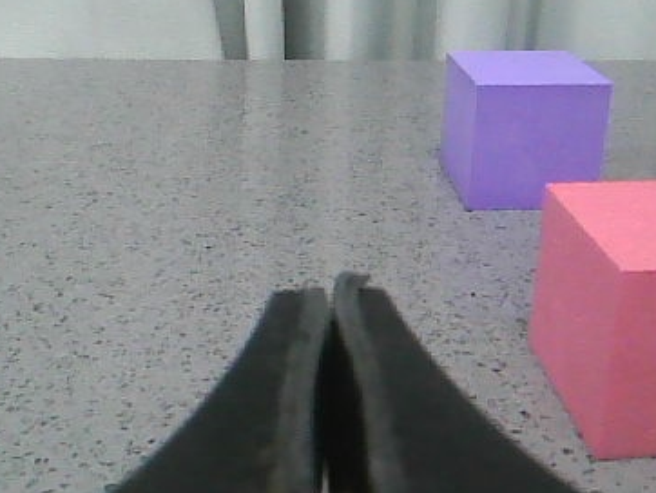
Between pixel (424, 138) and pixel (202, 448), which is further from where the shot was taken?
pixel (424, 138)
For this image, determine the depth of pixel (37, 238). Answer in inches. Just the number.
14.6
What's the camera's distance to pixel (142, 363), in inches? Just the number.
11.5
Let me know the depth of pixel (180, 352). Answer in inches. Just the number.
11.8
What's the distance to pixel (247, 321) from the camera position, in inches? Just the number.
12.5
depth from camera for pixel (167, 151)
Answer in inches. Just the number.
18.3
